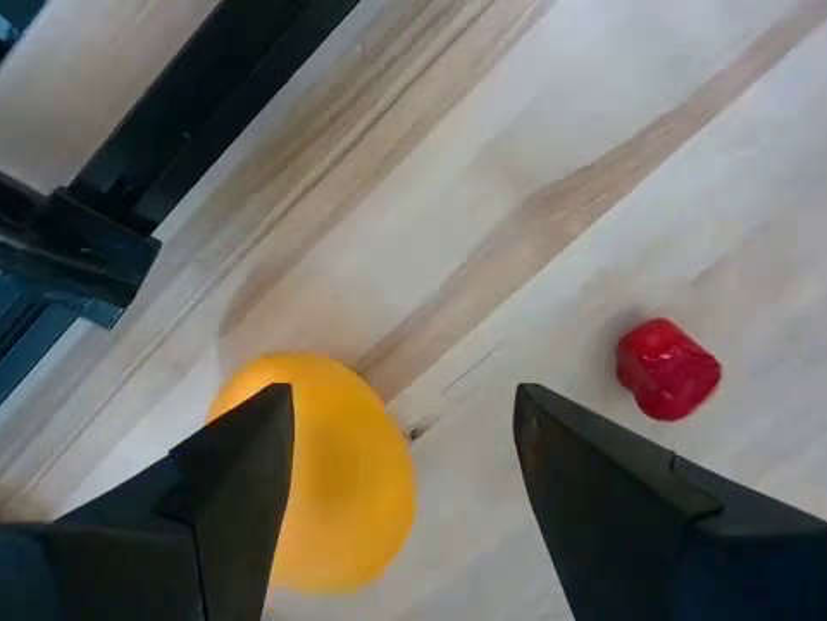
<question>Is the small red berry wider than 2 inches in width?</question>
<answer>Nope</answer>
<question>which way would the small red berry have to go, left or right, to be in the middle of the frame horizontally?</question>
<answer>Left</answer>
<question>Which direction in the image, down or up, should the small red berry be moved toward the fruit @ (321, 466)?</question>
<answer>Down</answer>
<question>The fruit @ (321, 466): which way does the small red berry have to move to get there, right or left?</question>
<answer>Left</answer>
